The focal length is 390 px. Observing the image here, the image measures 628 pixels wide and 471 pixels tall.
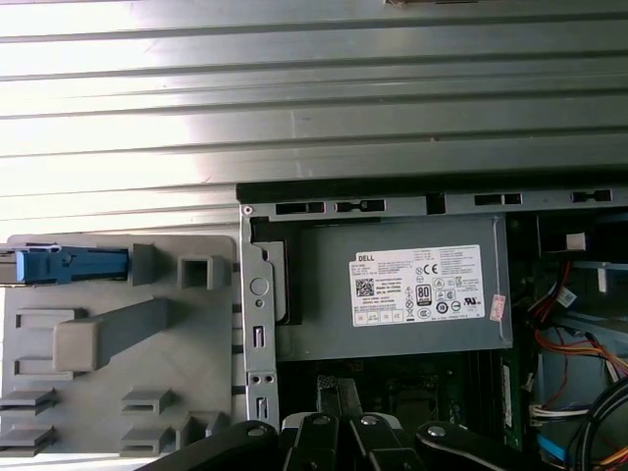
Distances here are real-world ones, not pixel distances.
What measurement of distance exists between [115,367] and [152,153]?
0.210 m

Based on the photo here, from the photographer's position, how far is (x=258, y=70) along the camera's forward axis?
1.269ft

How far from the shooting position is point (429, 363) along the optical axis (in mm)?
361

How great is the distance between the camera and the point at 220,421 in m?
0.360

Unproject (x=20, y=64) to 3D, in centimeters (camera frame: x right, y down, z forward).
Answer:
(-29.3, -17.5, 38.2)

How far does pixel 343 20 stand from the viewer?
0.390m

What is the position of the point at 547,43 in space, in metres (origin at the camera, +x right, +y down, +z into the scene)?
(0.239, -0.202, 0.394)

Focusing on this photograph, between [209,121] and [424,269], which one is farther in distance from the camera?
[209,121]

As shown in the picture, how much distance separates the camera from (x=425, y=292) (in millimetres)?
224

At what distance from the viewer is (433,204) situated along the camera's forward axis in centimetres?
21.8

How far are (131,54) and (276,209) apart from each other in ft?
0.950

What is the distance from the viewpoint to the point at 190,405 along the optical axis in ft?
1.205

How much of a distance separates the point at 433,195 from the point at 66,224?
35.0 centimetres

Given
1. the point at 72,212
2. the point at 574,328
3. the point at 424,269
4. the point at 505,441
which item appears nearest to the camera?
the point at 424,269

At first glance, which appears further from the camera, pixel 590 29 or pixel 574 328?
pixel 590 29

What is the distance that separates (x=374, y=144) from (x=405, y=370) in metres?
0.219

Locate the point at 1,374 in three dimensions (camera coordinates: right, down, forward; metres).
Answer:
(-0.297, 0.127, 0.364)

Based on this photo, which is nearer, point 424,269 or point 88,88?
point 424,269

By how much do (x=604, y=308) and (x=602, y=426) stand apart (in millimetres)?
112

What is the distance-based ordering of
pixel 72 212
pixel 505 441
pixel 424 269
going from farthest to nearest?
pixel 72 212, pixel 505 441, pixel 424 269

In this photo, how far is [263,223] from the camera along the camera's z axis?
0.214 metres

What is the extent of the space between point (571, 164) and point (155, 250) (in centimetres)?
42.4

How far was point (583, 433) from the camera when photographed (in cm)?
30.7
